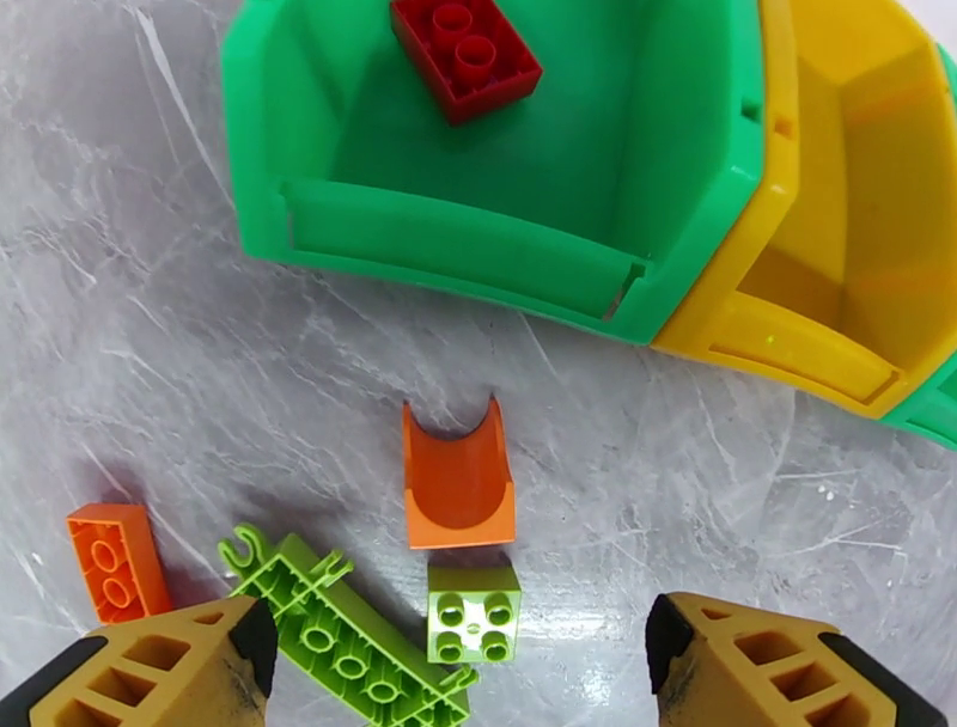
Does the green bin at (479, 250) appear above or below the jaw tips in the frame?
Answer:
The green bin at (479, 250) appears above the jaw tips in the frame.
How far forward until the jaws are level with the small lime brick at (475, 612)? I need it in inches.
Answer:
About 2 inches along the axis.
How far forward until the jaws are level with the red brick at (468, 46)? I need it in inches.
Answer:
About 4 inches along the axis.
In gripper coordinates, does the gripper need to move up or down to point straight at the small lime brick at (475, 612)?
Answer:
It's down.
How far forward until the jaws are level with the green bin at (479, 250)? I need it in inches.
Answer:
About 3 inches along the axis.
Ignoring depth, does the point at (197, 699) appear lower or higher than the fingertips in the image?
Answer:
The point at (197, 699) is lower in the image.
